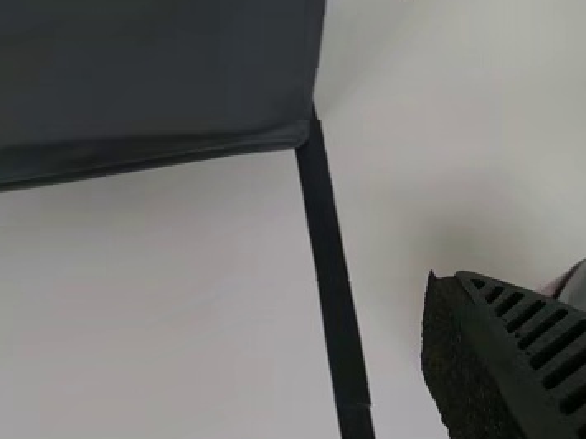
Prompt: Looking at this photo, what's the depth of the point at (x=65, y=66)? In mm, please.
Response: 291 mm.

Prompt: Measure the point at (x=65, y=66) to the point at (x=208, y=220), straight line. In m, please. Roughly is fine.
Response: 0.13 m.

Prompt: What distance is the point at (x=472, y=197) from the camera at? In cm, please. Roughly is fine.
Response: 40 cm.

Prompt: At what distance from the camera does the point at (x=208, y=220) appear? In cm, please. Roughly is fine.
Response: 39 cm.

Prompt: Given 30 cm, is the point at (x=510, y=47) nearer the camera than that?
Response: No.

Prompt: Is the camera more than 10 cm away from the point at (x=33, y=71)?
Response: Yes.

